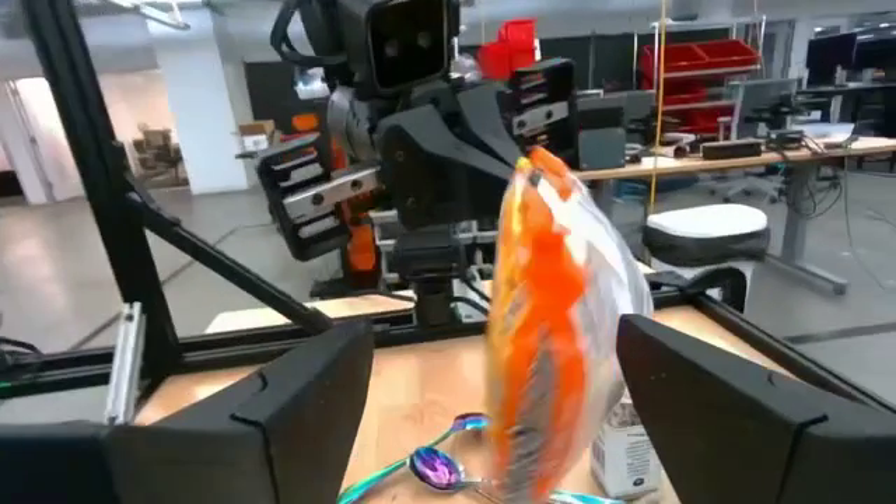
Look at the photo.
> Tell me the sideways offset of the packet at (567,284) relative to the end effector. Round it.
right: 2 cm
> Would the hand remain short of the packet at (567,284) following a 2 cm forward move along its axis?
no
